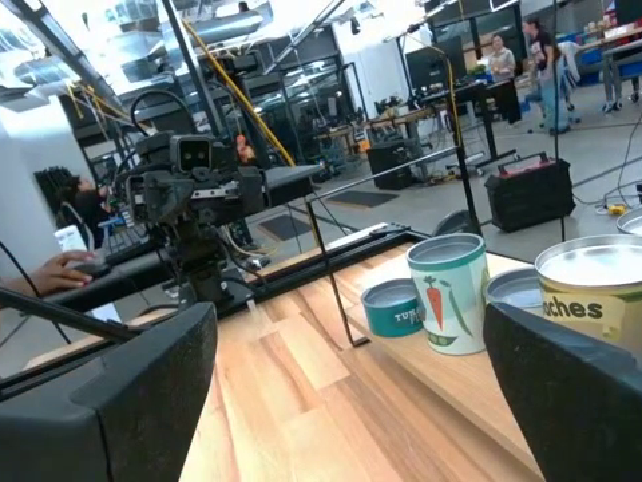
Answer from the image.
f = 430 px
[request] depth of the surface at (76, 288)
Answer in a sentence.
[reply] The distance from the camera to the surface at (76, 288) is 0.904 m.
[request] Find out if the surface at (458, 58) is farther than 9 m from the camera
Answer yes or no.
[reply] no
[request] depth from camera for the surface at (639, 453)
Answer in a sentence.
[reply] The distance between the lens and the surface at (639, 453) is 0.064 m.
[request] How far into the scene is the surface at (111, 56), counting from the camera? Answer in a sentence.
[reply] From the look of it, the surface at (111, 56) is 3.915 m from the camera.
[request] State how much farther from the camera the surface at (312, 287) is than the surface at (506, 379). Answer in a sentence.
[reply] How much farther the surface at (312, 287) is than the surface at (506, 379) from the camera: 0.642 m.
[request] Checking: how far is the surface at (478, 109) from my camera right now? Answer in a sentence.
[reply] The z-distance from the camera to the surface at (478, 109) is 3.845 m.
